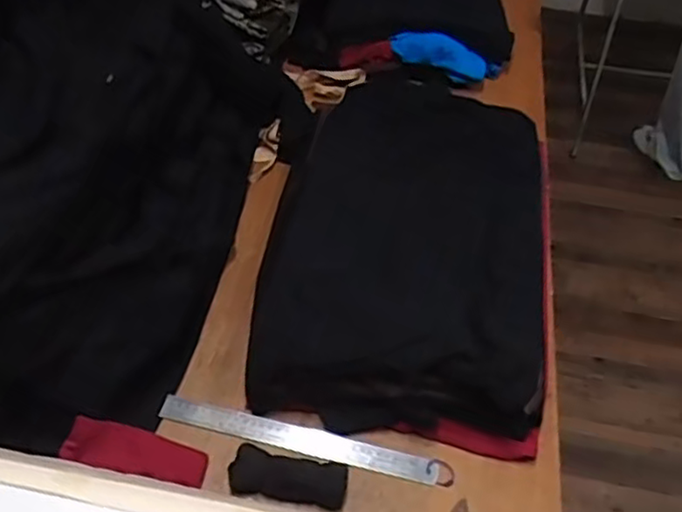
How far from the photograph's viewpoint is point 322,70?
1.17 m

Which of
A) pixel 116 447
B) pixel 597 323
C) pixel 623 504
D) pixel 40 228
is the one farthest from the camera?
pixel 597 323

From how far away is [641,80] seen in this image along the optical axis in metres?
2.40

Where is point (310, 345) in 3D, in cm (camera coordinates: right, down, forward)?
(-3.3, 9.8, 73.4)

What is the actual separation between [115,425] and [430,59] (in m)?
0.78

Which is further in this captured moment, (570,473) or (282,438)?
(570,473)

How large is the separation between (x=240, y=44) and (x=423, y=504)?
2.345 ft

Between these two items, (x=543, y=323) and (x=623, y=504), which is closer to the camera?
(x=543, y=323)

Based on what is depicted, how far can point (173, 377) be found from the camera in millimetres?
787

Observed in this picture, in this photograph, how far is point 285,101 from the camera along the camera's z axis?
1.09m

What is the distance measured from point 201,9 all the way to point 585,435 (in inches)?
51.29

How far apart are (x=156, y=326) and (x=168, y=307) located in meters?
0.02

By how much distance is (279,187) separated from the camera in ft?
3.33

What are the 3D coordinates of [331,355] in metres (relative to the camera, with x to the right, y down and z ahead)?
(-0.010, 0.109, 0.738)

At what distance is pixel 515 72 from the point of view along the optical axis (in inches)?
55.99

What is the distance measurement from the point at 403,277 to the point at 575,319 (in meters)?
1.08

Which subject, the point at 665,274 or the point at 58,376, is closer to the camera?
the point at 58,376

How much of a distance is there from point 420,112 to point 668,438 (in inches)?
45.49

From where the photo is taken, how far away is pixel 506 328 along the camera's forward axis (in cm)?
88.8

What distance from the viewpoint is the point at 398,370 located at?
2.410ft

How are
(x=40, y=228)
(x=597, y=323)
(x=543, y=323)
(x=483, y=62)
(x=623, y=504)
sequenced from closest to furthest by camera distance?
1. (x=40, y=228)
2. (x=543, y=323)
3. (x=483, y=62)
4. (x=623, y=504)
5. (x=597, y=323)

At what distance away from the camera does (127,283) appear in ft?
2.31

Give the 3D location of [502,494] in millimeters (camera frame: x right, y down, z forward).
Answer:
(180, 266, 744)
